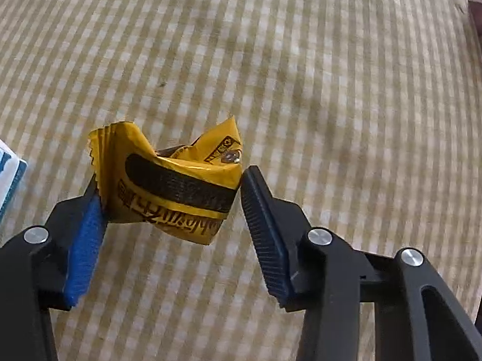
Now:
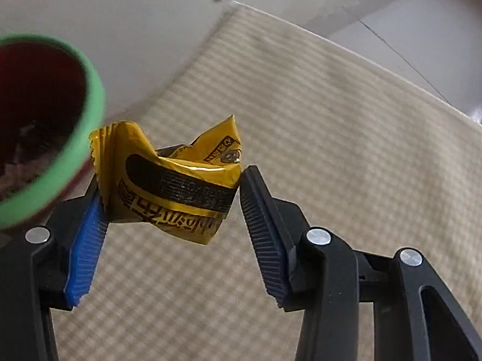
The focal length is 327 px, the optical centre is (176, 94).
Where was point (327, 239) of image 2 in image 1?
on the gripper
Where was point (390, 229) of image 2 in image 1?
[91, 32]
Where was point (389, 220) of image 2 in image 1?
[88, 21]
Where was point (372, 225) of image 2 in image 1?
[60, 34]
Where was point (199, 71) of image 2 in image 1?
out of view
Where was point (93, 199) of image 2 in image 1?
on the gripper
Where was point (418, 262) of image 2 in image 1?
on the gripper
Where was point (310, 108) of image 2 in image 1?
out of view
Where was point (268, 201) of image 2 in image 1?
on the gripper
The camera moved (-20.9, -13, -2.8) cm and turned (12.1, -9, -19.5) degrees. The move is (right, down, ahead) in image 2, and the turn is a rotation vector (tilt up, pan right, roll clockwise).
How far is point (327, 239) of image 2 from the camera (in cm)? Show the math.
Same point in image 1: it moves with the camera, so can't triangulate
Depth by eye ~ 7.2 cm
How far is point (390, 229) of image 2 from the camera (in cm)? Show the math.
Same point in image 1: (91, 32)
Lens distortion: too large to triangulate
Depth by eye ~ 23.2 cm
